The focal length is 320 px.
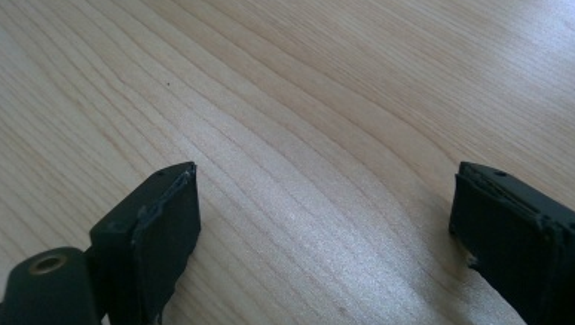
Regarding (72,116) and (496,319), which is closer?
(496,319)

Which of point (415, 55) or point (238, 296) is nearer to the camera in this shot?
point (238, 296)

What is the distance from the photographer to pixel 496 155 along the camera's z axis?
0.113 metres

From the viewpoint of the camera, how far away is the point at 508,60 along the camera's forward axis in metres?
0.134

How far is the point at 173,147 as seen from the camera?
0.391 ft

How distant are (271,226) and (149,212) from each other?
0.149 ft

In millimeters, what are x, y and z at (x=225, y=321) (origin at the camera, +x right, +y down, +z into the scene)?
(-17, 45, 91)

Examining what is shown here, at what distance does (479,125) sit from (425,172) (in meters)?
0.031

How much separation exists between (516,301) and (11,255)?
13.8 centimetres

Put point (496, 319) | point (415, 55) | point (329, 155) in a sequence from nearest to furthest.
point (496, 319)
point (329, 155)
point (415, 55)

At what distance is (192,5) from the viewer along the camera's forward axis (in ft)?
0.517

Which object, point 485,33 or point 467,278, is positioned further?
point 485,33

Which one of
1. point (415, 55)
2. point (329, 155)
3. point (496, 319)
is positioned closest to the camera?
point (496, 319)

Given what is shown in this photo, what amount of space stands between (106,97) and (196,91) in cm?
3.7

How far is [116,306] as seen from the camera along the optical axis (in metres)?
0.061

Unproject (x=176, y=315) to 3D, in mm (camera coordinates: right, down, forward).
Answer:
(-32, 44, 92)

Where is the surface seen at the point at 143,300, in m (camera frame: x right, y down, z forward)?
(-0.027, 0.026, 0.062)

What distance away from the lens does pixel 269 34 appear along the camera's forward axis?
14.6 cm

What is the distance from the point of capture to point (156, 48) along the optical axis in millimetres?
144

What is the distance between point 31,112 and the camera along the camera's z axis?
0.425 feet

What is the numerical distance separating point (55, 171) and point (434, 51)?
6.16 inches

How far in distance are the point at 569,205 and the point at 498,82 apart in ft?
0.177

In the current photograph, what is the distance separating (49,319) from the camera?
0.046 m
